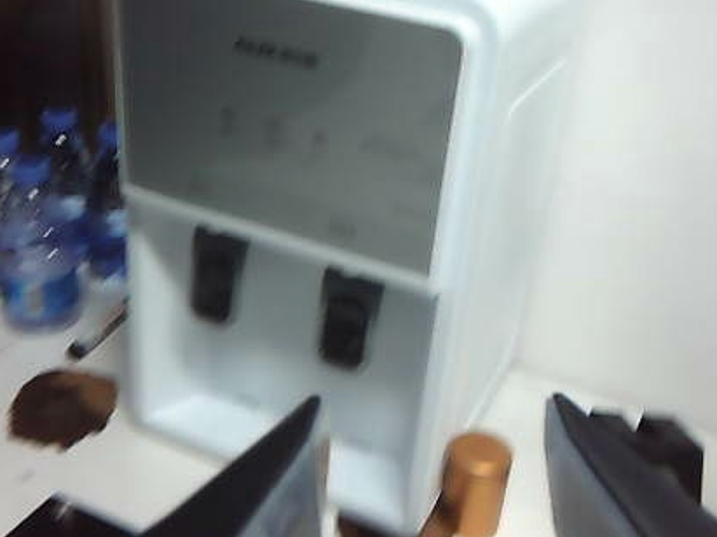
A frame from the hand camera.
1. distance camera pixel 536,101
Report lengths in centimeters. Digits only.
52.9
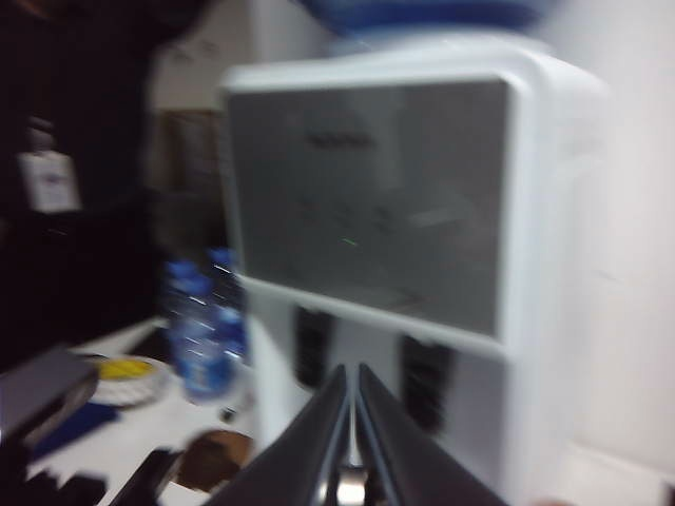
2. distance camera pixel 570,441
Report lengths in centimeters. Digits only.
54.5
